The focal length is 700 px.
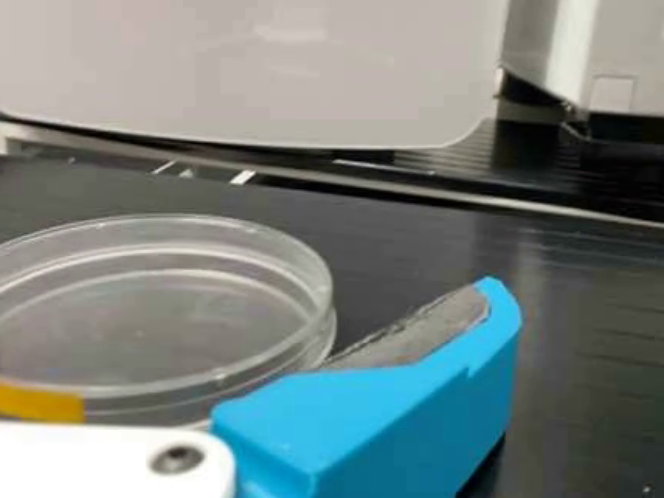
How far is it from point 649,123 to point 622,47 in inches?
1.73

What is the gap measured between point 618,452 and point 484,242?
0.12m

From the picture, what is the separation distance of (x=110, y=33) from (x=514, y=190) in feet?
0.75

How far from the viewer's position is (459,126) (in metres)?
0.37

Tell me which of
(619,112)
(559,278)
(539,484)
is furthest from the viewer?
(619,112)

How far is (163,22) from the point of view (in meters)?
0.37

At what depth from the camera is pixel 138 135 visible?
0.41 meters

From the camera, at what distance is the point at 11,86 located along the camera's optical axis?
15.57 inches

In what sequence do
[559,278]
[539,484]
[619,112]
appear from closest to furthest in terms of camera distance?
[539,484] < [559,278] < [619,112]

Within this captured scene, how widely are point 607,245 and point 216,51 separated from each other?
22.0 centimetres

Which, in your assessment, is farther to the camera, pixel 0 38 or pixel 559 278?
pixel 0 38

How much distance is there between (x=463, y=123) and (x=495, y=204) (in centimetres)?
4.7

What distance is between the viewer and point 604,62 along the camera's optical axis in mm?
325

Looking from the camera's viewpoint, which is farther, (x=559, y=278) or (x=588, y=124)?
(x=588, y=124)

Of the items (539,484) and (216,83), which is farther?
(216,83)

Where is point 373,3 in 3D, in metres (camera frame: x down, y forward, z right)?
(-0.123, 0.346, 0.020)

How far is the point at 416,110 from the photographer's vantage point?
37.0 cm

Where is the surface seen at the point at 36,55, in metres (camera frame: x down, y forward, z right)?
(-0.104, 0.386, -0.157)

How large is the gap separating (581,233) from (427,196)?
4.18 inches

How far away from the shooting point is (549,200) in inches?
14.46

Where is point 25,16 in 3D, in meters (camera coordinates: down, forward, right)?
(-0.122, 0.378, -0.159)

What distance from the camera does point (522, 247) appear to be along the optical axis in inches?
10.94

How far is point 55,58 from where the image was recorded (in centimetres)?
38.5
